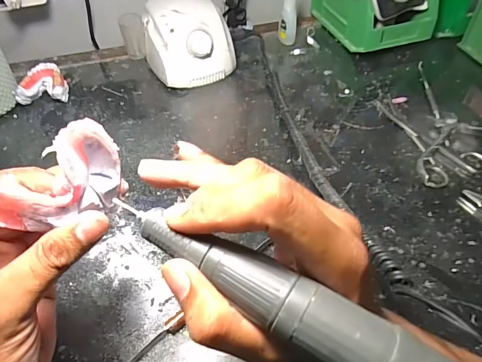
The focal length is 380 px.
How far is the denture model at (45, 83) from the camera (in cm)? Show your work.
Edge pixels: (16, 89), (69, 89)
Actual span ≈ 7.1 cm
Span in pixels = 69 − 16 = 53 px
Depth = focal length × actual span / span in pixels = 380 × 7.1 / 53 = 50.9 cm
